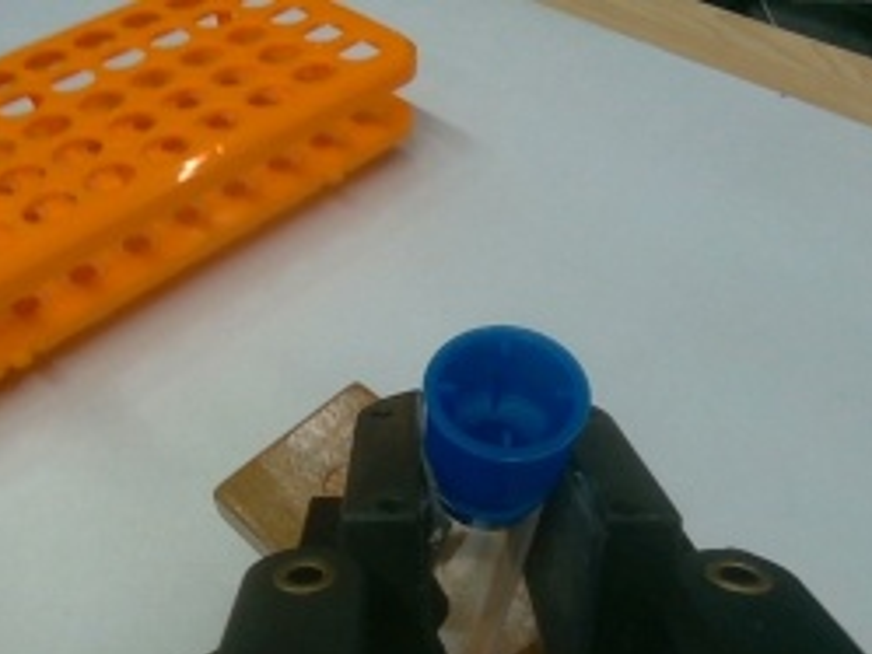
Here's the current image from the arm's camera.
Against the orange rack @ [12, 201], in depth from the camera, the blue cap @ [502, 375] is closer.
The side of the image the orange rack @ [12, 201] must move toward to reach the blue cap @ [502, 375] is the right.
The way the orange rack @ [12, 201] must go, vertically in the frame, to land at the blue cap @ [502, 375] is down.
